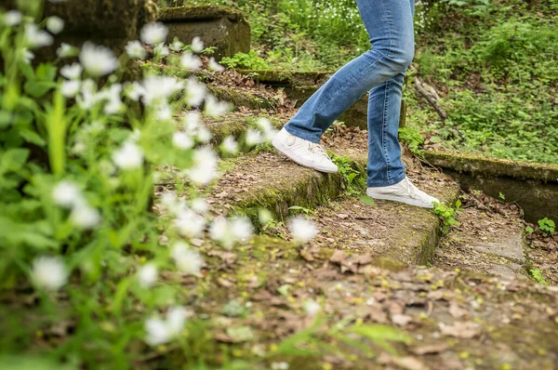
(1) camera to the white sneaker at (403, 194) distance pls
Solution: Around 8.7 ft
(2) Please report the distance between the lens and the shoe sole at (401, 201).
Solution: Around 8.8 ft
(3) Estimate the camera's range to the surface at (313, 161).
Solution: Around 8.2 ft
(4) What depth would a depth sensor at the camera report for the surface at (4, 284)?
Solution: Around 4.8 ft
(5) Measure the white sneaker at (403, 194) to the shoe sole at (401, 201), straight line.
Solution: Around 0.1 ft
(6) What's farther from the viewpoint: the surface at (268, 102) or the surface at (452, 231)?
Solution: The surface at (268, 102)
